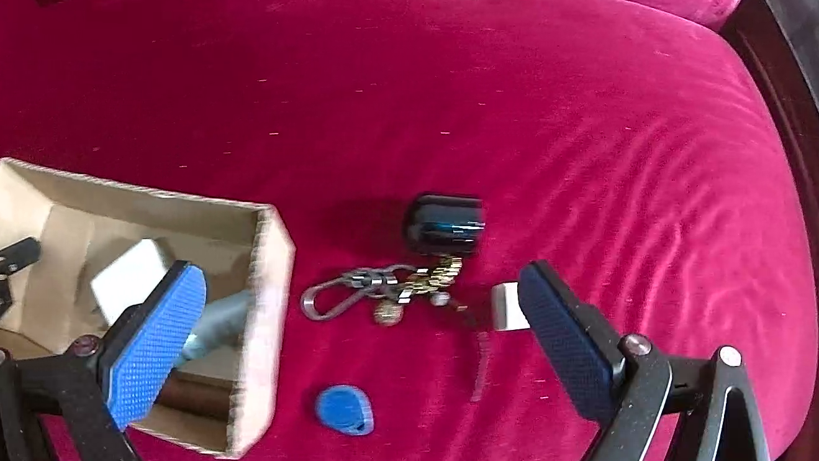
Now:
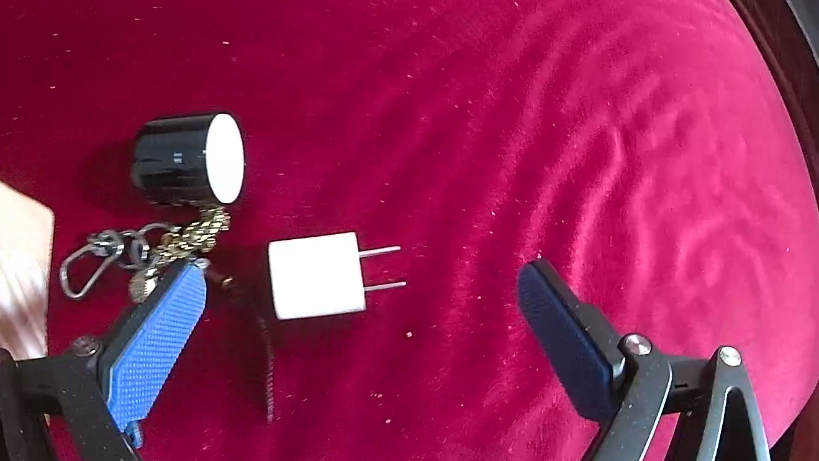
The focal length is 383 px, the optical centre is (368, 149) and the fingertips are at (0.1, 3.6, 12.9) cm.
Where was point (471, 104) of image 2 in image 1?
[599, 202]
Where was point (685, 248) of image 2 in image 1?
[711, 304]
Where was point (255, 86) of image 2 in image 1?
[464, 172]
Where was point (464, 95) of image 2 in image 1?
[595, 195]
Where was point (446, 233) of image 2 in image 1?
[583, 283]
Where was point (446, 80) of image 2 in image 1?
[586, 183]
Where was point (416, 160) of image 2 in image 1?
[569, 236]
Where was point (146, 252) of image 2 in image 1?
[392, 285]
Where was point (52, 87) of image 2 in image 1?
[273, 134]
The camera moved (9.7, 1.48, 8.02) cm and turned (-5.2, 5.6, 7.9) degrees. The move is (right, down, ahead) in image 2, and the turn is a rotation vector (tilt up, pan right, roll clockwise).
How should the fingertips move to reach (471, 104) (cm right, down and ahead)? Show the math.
In image 1: (599, 202)
Lens distortion: too large to triangulate
Depth: about 17.4 cm
Right of the camera = (x - centre x) * depth / focal length = (471 - 368) * 17.4 / 383 = 4.7 cm
Down from the camera = (y - centre y) * depth / focal length = (104 - 149) * 17.4 / 383 = -2.0 cm
From the fingertips = (right, down, depth) - fingertips = (4.7, -2.0, 17.4) - (0.1, 3.6, 12.9) = (4.6, -5.6, 4.5) cm
Between the fingers? no
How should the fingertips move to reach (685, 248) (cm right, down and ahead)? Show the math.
In image 1: (711, 304)
Lens distortion: too large to triangulate
Depth: about 15.0 cm
Right of the camera: about 17.3 cm
Down from the camera: about 5.4 cm
From the fingertips = (right, down, depth) - fingertips = (17.3, 5.4, 15.0) - (0.1, 3.6, 12.9) = (17.2, 1.8, 2.1) cm
Between the fingers? no
